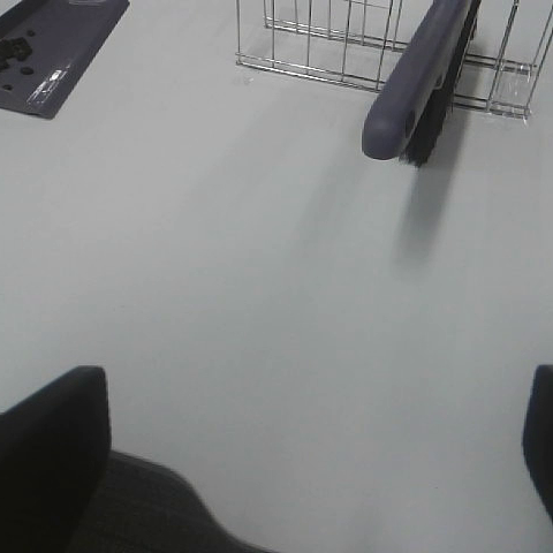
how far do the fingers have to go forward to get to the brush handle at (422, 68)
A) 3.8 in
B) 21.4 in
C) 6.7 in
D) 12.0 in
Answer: D
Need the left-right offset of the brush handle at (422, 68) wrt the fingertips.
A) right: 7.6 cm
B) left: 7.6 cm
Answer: A
